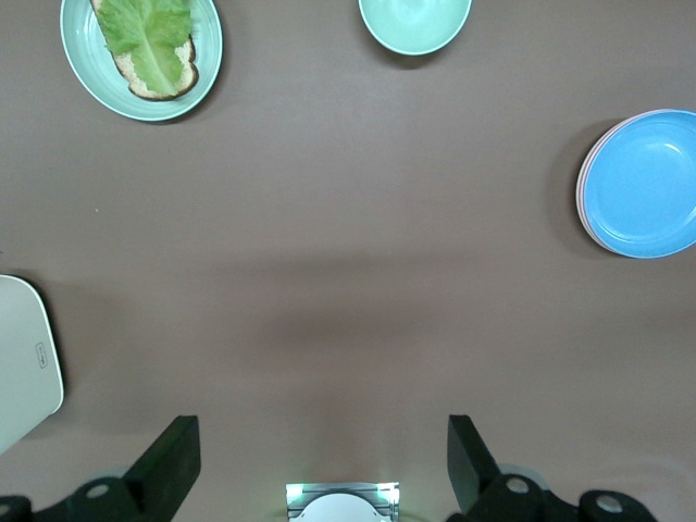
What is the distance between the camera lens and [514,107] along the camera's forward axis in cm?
56.9

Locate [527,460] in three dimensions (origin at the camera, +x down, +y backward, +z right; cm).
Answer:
(33.0, -70.9, 29.9)

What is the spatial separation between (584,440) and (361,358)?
1.331 ft

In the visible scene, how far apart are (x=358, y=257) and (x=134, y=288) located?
0.338m

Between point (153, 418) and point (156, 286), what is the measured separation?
227 millimetres

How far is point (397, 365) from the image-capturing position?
2.173ft

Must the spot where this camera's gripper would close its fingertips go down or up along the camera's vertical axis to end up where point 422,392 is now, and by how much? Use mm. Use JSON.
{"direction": "down", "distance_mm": 140}

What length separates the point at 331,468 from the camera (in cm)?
70.9

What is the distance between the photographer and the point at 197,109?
565 mm

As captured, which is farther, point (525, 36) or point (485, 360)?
point (485, 360)

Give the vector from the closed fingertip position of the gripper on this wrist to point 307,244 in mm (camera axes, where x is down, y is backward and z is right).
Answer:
(-93, -447, -54)

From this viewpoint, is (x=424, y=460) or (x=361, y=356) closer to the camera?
(x=361, y=356)

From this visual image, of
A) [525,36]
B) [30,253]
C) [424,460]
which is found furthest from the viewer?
[424,460]

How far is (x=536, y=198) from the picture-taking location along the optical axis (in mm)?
600

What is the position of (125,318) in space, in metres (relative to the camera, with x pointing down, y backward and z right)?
(0.080, -0.638, -0.344)

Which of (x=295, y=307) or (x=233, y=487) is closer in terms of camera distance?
(x=295, y=307)

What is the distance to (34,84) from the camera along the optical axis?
554mm

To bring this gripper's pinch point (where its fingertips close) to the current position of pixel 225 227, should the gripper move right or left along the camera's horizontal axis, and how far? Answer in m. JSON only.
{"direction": "left", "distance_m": 0.170}

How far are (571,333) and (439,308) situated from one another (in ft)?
0.697

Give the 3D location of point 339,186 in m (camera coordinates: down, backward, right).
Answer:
(-0.111, -0.592, -0.016)

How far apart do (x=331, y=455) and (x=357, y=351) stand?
0.194 meters

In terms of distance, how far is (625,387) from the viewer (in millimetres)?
676

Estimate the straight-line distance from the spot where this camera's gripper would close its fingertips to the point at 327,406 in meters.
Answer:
0.541

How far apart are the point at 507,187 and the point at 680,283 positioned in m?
0.312

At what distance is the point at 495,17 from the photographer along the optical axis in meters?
0.541

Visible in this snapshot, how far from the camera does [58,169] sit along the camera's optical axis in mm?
582

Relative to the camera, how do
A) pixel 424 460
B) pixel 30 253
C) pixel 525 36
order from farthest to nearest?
pixel 424 460, pixel 30 253, pixel 525 36
